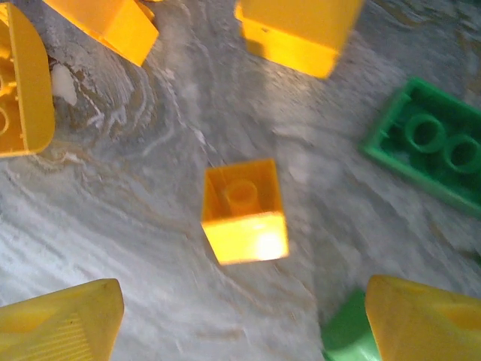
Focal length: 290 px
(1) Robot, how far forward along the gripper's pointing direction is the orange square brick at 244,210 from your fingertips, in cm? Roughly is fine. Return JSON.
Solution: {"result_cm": 3}
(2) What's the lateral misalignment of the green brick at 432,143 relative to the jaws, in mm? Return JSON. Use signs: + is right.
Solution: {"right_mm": 73}
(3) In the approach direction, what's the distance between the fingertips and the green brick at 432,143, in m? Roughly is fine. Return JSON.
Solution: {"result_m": 0.04}
